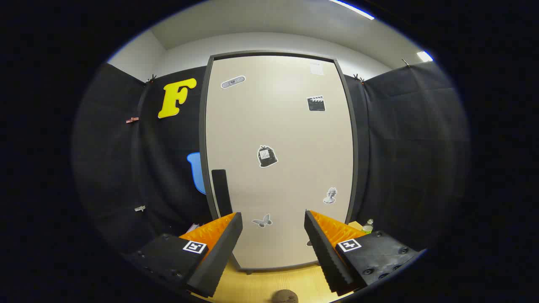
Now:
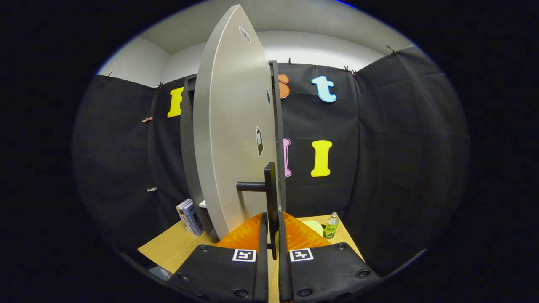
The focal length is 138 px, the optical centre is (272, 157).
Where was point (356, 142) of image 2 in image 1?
[366, 149]
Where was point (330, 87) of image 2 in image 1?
hidden
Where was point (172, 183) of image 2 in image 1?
[164, 201]
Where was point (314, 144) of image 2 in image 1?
hidden
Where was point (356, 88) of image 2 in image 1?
[365, 96]
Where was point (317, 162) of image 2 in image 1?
hidden
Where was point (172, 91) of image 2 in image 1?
[165, 86]
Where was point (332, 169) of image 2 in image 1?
hidden
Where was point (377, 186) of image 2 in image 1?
[387, 190]
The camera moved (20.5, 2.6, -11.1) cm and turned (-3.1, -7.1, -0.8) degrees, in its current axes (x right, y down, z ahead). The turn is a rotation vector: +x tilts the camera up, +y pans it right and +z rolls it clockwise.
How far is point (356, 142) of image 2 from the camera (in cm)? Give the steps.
Same point in image 1: (366, 149)
Lens distortion: too large to triangulate
Depth ≈ 93.5 cm
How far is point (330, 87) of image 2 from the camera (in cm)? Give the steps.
Same point in image 1: hidden, so can't triangulate
Depth ≈ 88.5 cm
